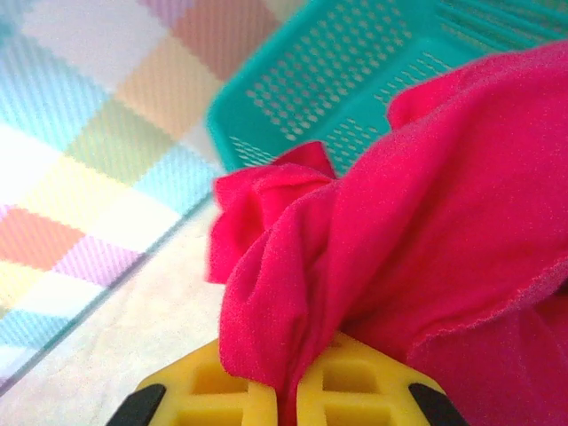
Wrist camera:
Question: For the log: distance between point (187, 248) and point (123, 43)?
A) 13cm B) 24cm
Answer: B

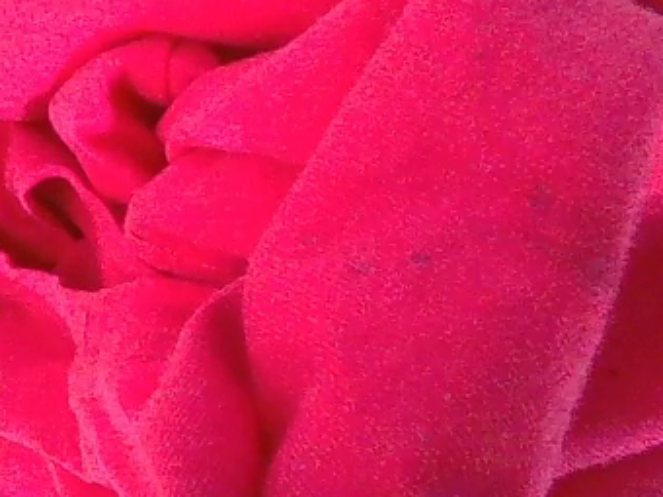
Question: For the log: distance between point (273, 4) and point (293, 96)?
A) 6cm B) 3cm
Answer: B

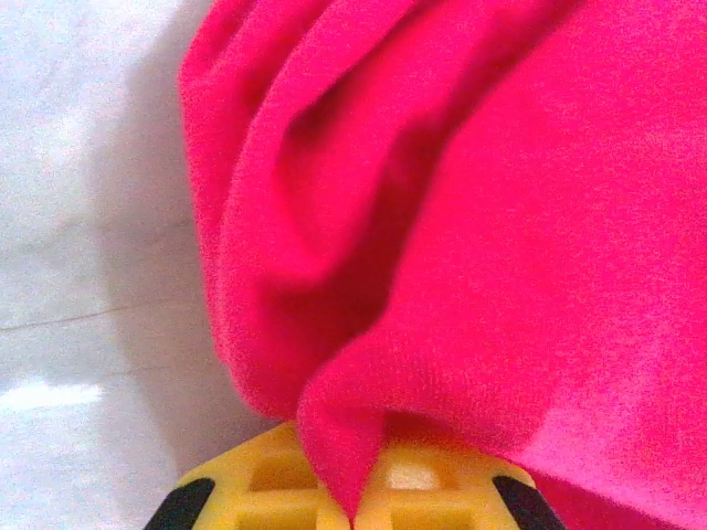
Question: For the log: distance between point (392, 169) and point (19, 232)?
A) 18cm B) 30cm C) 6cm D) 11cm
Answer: C

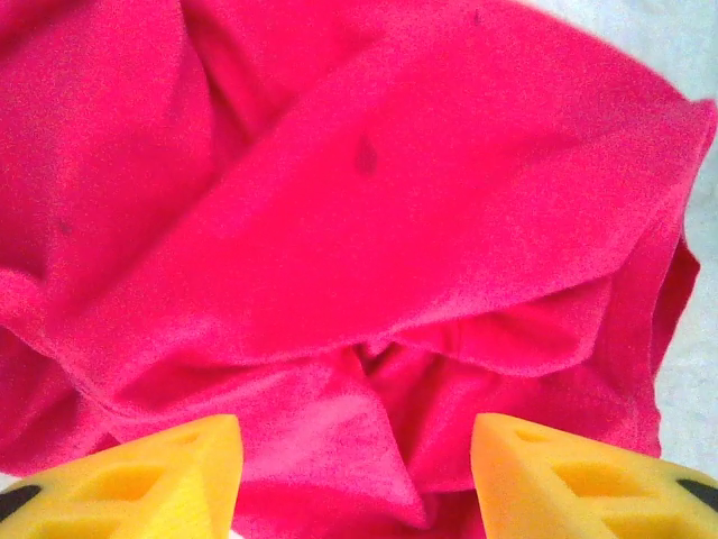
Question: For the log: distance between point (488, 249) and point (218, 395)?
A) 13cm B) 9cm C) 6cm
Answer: A

